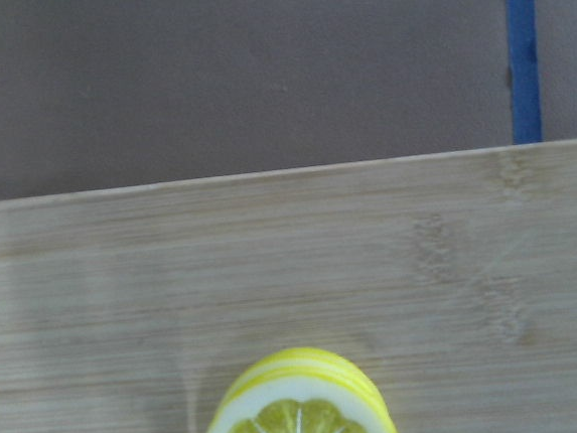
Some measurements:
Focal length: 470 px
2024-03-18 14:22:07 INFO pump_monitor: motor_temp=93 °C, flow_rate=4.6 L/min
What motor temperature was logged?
The logged motor temperature was 93 °C.
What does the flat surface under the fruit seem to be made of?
It seems to be made of wood, probably bamboo.
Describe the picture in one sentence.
Sliced lemon sits on a pale wooden board, with a dark greyish surface and a strip of blue behind it.
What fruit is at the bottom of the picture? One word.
Lemon
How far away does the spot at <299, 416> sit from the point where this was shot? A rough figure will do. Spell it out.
Fourteen centimetres.
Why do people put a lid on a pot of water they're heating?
A lid keeps the heat in, so the water boils sooner.
